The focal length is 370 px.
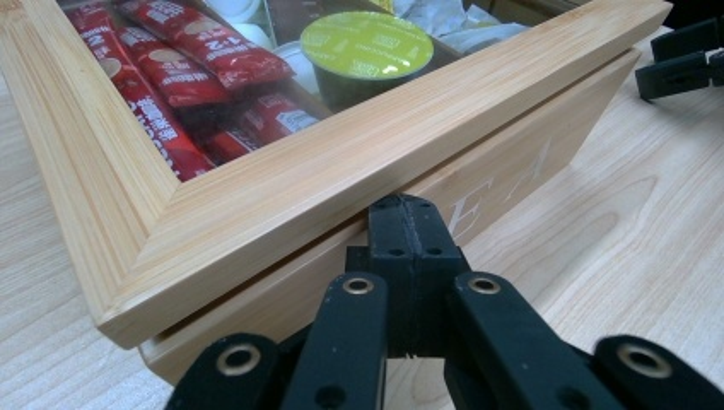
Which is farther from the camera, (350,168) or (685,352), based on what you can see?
(685,352)

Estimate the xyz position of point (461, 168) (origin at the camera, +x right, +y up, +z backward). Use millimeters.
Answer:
(28, 11, -106)

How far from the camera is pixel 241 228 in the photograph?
0.233ft

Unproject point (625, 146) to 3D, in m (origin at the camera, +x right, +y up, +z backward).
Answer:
(0.176, 0.040, -0.246)

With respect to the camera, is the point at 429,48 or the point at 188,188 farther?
the point at 429,48

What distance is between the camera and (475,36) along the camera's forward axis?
0.175 metres

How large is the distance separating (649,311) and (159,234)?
0.204 metres

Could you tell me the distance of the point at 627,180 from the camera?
0.225 metres

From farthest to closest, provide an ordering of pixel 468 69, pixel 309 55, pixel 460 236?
pixel 460 236 > pixel 309 55 > pixel 468 69

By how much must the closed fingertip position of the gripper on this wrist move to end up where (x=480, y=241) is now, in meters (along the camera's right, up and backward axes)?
(0.051, -0.011, -0.077)

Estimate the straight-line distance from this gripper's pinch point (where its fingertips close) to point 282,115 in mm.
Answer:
57

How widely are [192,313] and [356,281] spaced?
35mm

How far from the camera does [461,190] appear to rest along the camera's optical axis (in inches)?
4.87

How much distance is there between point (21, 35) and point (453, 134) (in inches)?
5.58

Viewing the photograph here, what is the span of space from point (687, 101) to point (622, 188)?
13.3cm

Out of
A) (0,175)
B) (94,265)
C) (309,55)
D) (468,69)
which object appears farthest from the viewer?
(0,175)

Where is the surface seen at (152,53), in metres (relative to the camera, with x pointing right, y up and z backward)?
(-0.088, 0.063, -0.154)

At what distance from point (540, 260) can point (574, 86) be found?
84 millimetres

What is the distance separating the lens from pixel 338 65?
13.6cm

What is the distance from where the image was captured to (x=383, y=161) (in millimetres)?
84

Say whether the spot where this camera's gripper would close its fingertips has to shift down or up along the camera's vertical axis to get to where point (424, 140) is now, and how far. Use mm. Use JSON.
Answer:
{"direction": "up", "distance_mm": 23}

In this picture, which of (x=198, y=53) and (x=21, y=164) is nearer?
(x=198, y=53)

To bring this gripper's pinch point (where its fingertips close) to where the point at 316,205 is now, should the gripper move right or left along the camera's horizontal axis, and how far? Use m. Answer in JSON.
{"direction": "left", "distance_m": 0.019}

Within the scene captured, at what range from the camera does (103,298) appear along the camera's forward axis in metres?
0.061

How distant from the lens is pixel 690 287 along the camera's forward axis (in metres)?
0.180

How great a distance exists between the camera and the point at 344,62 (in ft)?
0.449

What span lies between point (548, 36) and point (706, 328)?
14.9 centimetres
